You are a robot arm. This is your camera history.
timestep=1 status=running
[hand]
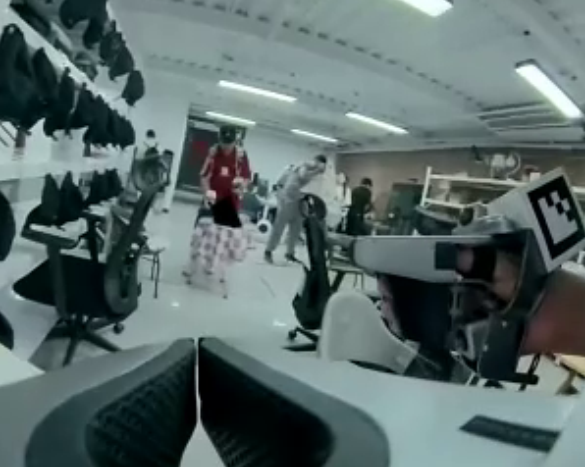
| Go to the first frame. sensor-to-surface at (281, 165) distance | 5.12 meters. |
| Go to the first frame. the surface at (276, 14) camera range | 2.60 meters. |
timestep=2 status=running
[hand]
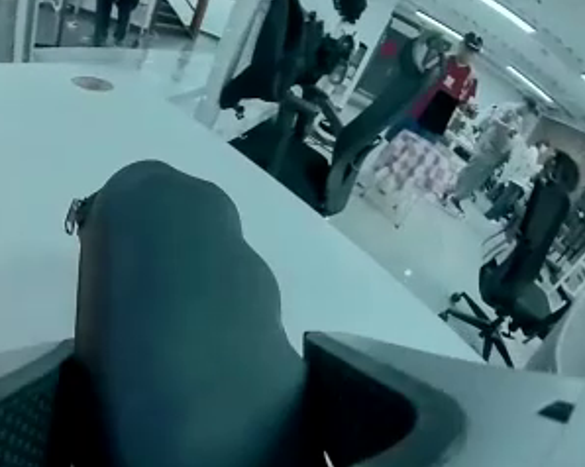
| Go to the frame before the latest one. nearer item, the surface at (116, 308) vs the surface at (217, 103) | The surface at (116, 308). |
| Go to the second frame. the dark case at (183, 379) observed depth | 0.07 meters. |
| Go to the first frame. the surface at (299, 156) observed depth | 5.15 meters. |
